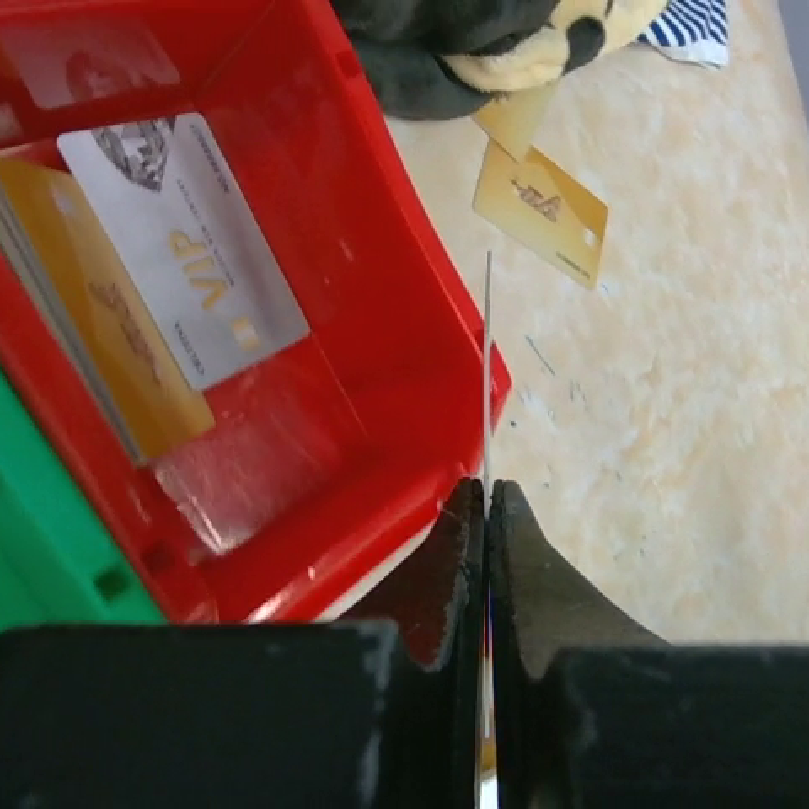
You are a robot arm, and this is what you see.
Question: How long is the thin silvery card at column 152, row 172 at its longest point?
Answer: Approx. 8.6 centimetres.

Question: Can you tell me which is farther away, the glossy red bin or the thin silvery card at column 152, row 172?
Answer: The glossy red bin.

